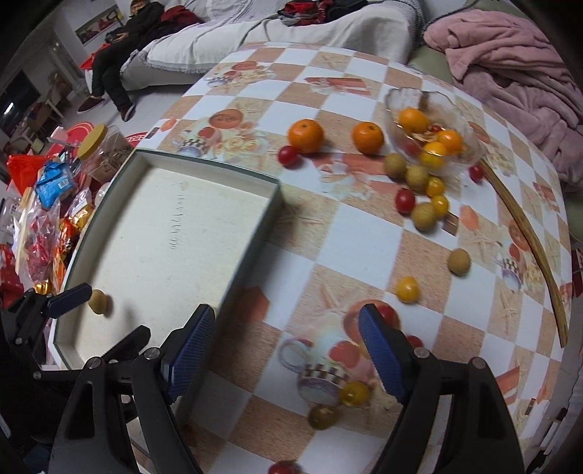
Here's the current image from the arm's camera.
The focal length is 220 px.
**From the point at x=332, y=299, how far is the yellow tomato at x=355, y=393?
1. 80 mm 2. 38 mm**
1

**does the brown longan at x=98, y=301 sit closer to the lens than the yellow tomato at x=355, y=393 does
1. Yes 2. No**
2

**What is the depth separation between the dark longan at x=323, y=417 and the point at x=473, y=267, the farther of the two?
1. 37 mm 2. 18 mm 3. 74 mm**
1

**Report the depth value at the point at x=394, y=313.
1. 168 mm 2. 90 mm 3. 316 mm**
1

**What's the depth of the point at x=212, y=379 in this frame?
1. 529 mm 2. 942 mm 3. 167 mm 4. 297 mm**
3

